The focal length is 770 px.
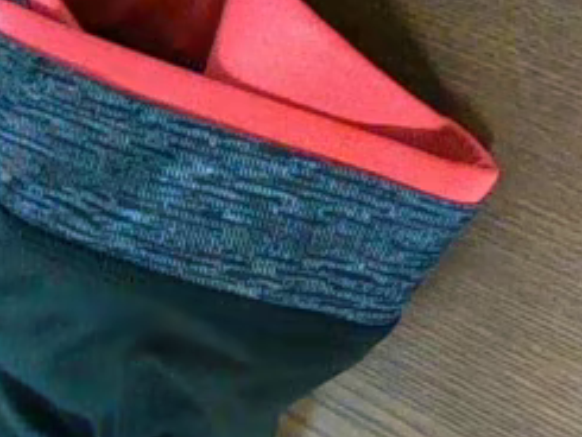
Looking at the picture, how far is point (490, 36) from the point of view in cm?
18.2

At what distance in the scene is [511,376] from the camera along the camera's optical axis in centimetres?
20.4

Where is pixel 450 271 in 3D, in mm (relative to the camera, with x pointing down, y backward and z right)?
(15, -206, 43)

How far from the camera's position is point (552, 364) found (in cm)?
19.6

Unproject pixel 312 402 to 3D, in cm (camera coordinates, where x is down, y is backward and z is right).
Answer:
(5.9, -24.7, 0.7)

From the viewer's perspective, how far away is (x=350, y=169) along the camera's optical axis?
0.172 m

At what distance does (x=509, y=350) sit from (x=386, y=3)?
0.317ft

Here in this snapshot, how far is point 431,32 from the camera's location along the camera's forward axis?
190mm

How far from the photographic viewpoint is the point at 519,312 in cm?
19.8

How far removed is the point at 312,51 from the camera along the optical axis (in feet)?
0.575

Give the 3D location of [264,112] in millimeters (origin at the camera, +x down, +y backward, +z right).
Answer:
(-23, -173, -5)

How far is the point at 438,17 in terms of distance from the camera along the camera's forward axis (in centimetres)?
18.8

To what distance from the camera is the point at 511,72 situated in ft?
0.596
